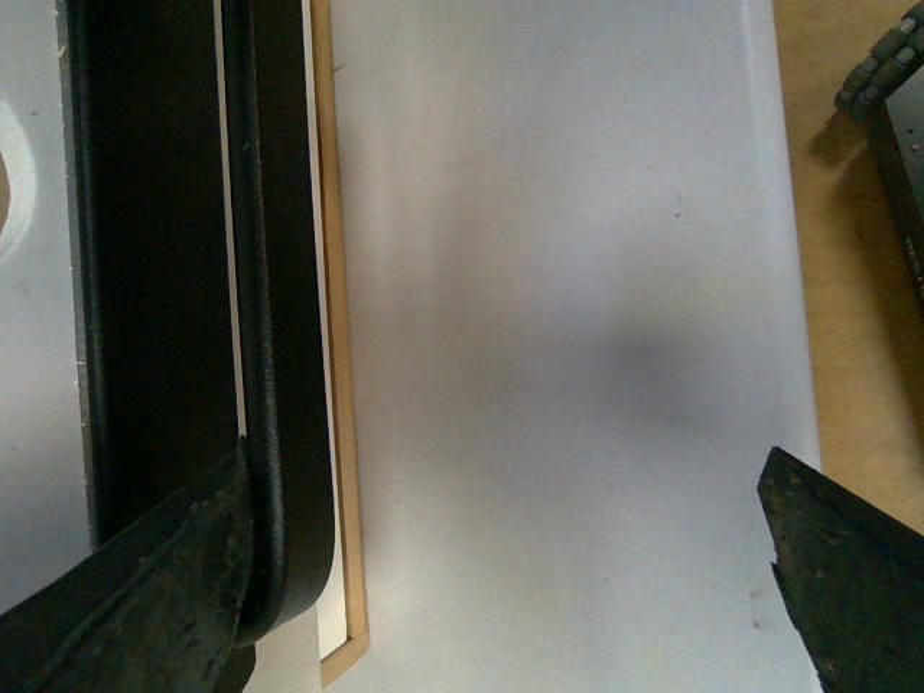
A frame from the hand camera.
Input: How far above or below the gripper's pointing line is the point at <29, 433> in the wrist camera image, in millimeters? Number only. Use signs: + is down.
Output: -9
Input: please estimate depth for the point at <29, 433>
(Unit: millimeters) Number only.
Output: 97
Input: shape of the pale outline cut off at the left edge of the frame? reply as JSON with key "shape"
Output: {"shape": "round"}
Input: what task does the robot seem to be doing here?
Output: probably reaching for or handling the black part
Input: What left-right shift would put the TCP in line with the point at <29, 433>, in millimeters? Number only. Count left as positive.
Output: 82
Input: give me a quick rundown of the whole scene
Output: Close view of a smooth whitish panel with a long black recessed part and a thin light-wood strip on its left side. Two dark gripper fingers come in from the bottom corners, the left one right by the black part. A wooden surface shows along the right, with part of a dark device on it.
